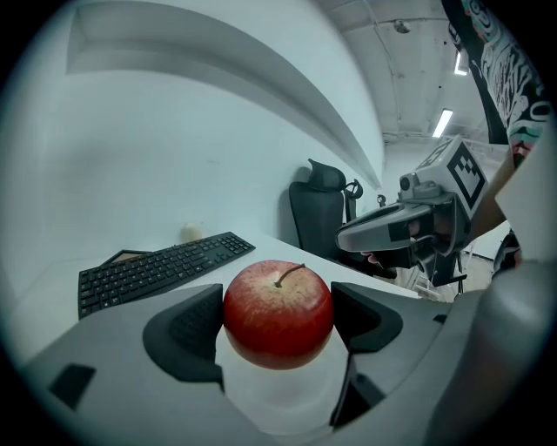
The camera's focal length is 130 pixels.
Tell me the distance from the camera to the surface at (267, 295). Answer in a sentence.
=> It's about 7.2 centimeters away.
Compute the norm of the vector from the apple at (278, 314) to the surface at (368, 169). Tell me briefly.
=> About 240.0 centimeters apart.
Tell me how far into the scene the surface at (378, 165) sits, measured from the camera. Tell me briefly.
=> 209.6 centimeters, roughly.
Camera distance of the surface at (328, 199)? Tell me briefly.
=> About 82.2 centimeters.
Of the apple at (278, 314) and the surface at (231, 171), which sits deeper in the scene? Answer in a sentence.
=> The surface at (231, 171) sits farther back.
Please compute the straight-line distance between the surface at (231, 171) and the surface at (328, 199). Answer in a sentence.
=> That's roughly 62.0 centimeters.
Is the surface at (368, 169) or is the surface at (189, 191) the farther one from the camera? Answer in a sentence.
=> The surface at (368, 169) is the more distant one.
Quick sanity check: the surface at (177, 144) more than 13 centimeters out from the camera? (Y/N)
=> Y
